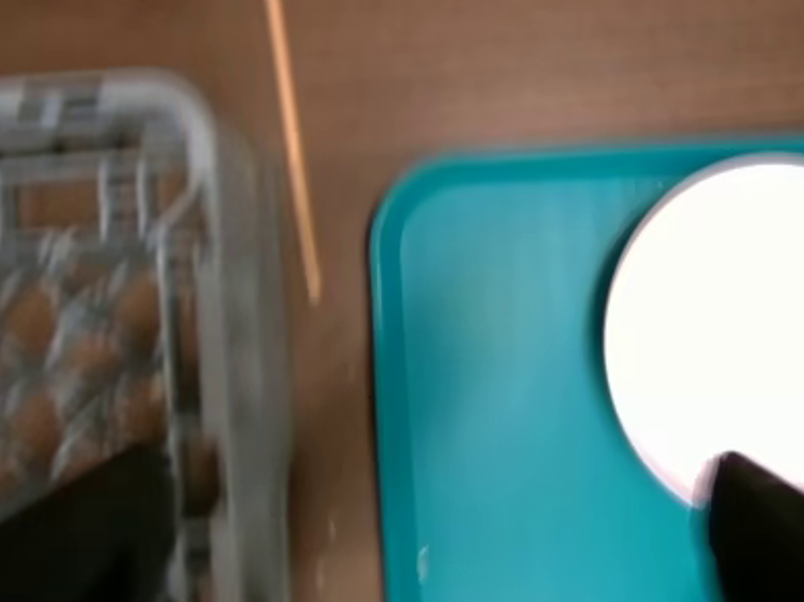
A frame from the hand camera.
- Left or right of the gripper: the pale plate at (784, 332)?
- Right
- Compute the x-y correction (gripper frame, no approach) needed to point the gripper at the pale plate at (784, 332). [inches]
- Right 7.1 in, then down 5.0 in
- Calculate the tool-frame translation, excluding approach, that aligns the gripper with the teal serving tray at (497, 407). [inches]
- Right 1.2 in, then down 6.3 in
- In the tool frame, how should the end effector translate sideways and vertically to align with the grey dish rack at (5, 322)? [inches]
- Left 8.6 in, then down 4.3 in
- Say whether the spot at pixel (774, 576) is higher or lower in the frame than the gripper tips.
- Lower
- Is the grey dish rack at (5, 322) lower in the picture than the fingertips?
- No
